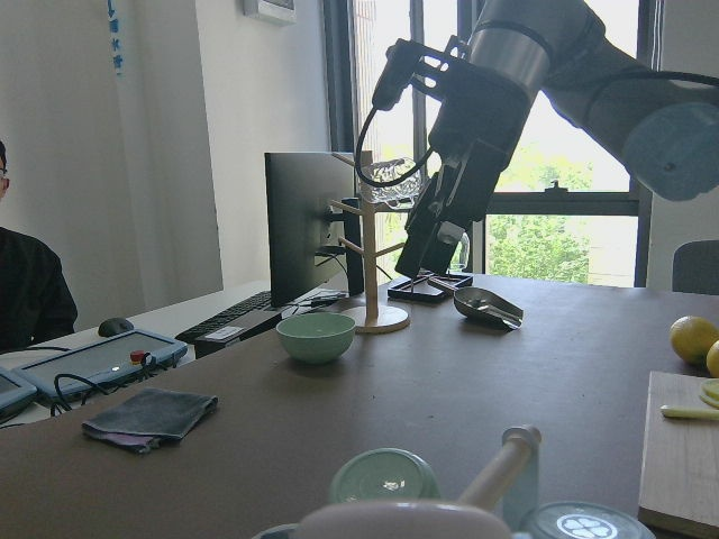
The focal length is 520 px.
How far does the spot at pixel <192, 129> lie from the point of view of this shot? 94.7 in.
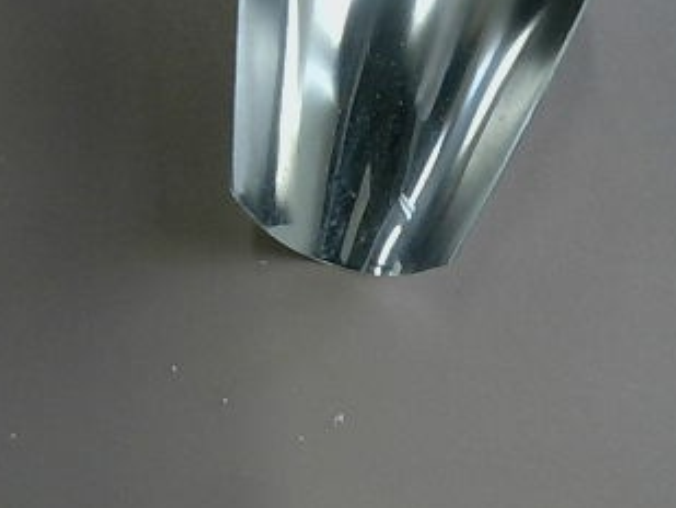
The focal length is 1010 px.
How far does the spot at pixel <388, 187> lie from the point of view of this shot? 11.9 in.
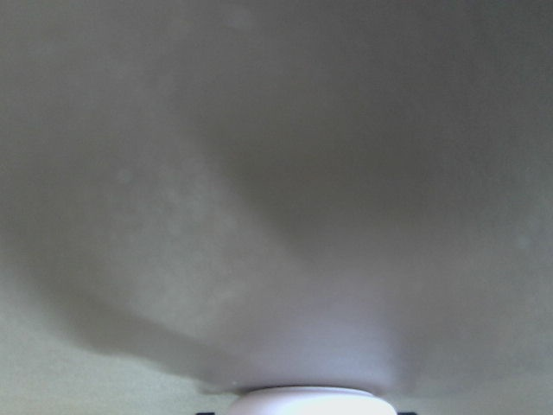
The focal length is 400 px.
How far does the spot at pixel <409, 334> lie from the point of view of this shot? 2.9 in.
